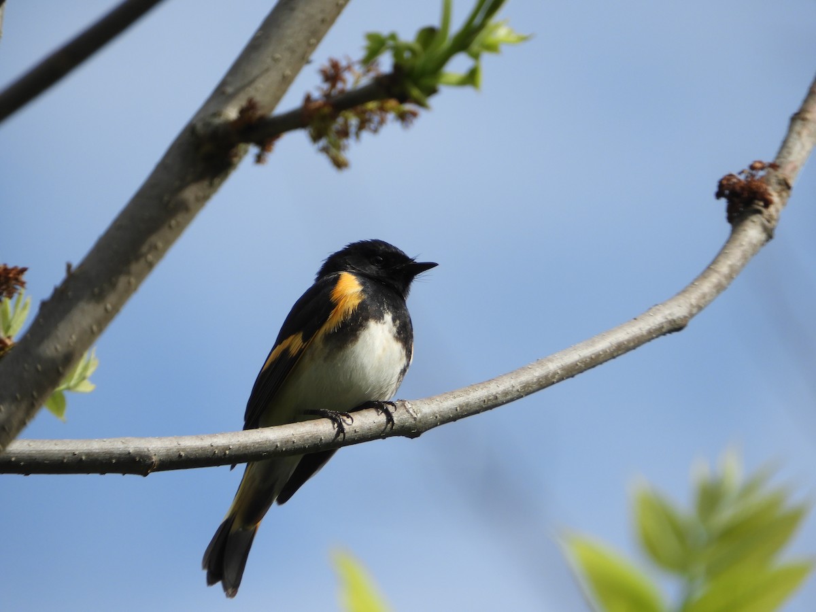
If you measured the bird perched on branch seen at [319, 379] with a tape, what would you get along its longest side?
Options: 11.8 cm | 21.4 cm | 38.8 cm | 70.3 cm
11.8 cm
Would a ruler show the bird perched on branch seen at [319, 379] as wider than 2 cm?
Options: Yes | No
Yes
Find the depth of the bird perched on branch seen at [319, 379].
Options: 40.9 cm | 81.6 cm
40.9 cm
